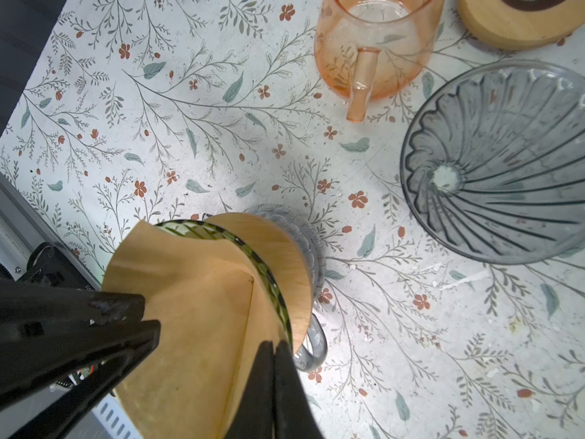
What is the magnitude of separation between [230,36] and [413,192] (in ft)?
0.822

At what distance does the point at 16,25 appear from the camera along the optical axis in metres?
0.307

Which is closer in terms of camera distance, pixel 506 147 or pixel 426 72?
pixel 506 147

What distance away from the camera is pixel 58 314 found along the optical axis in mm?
89

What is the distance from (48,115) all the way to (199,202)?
0.857ft

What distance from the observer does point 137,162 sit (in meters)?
0.290

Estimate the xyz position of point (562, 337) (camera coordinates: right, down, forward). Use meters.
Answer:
(0.220, 0.090, 0.221)

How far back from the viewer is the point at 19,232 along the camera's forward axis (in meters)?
0.330

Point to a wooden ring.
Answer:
[525,23]

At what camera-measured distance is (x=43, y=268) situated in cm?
30.5

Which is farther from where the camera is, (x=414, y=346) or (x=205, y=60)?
(x=205, y=60)

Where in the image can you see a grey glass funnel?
(513, 163)

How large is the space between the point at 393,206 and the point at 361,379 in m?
0.160

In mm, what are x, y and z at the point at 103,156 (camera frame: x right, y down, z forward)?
(-245, -76, 299)

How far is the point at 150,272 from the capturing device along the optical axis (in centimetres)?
12.2

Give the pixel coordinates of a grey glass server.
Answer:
(312,247)

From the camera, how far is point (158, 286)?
0.416 ft

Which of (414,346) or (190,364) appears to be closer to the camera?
(190,364)

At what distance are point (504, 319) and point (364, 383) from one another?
0.134 m

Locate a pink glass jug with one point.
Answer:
(373, 49)

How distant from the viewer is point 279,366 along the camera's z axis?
78 mm
